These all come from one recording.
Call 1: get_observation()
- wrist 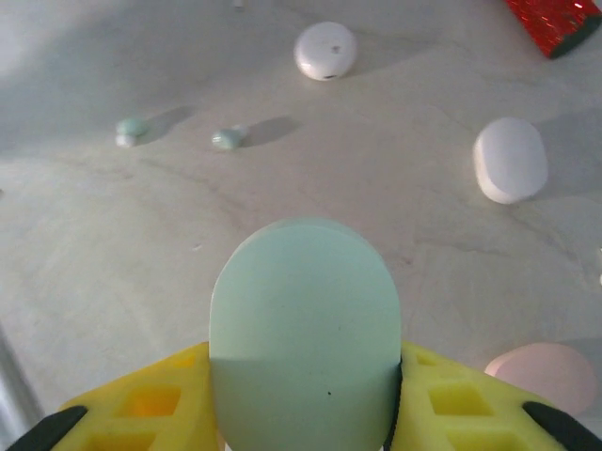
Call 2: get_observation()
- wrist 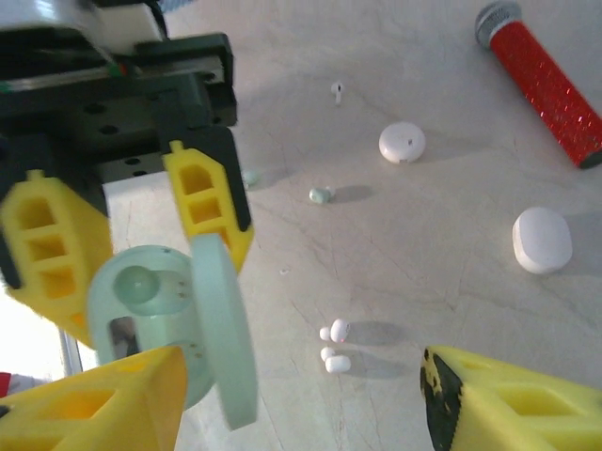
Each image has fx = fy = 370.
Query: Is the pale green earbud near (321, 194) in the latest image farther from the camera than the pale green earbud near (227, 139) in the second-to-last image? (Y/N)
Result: Y.
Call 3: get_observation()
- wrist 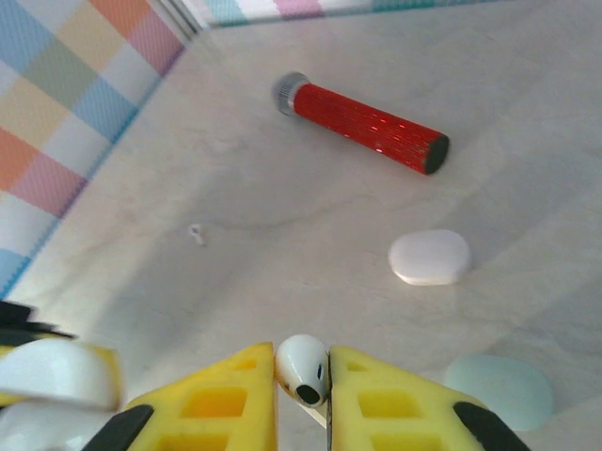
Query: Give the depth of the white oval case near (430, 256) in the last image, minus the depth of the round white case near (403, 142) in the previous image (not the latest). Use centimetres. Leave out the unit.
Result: -11.2
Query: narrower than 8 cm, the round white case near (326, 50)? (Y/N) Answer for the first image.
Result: Y.
